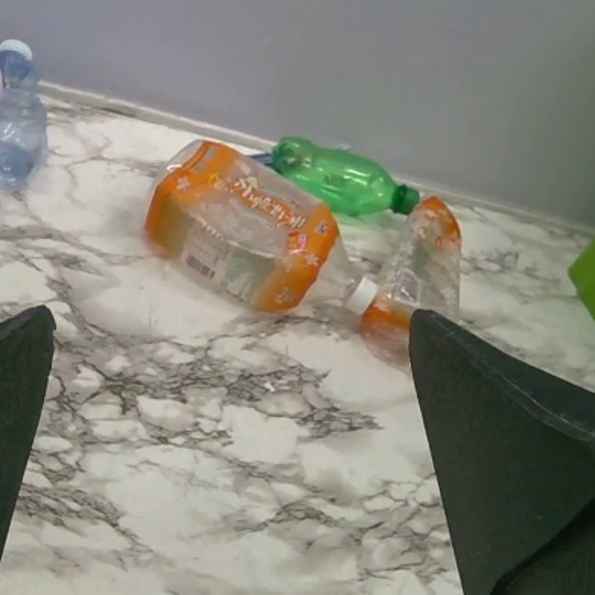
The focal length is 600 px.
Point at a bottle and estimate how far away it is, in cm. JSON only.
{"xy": [349, 180], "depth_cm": 61.0}
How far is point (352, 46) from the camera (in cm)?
62.1
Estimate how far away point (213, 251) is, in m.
0.46
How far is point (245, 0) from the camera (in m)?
0.58
